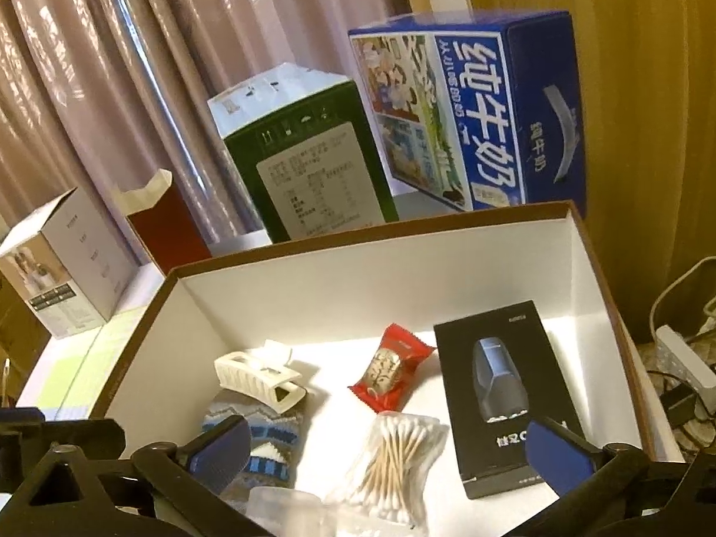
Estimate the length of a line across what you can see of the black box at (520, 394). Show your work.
True size ≈ 7.7 cm
Endpoints: (449, 413), (565, 383)
Apparent size = √((565 - 449)² + (413 - 383)²) = 120 px
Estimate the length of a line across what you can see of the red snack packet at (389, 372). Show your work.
True size ≈ 6.6 cm
Endpoints: (369, 406), (413, 335)
Apparent size = √((413 - 369)² + (406 - 335)²) = 84 px
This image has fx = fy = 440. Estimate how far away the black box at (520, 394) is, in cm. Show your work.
Depth = focal length · true size / apparent size = 440 · 7.7 / 120 = 28.2 cm
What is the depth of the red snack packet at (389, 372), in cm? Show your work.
Depth = focal length · true size / apparent size = 440 · 6.6 / 84 = 34.6 cm
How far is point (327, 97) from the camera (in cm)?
34.2
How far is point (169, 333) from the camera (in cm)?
35.1
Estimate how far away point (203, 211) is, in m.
1.401
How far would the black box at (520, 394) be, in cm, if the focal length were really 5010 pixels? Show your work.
Depth = focal length · true size / apparent size = 5010 · 7.7 / 120 = 321.5 cm
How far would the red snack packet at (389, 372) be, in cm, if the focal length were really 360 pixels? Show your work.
Depth = focal length · true size / apparent size = 360 · 6.6 / 84 = 28.3 cm
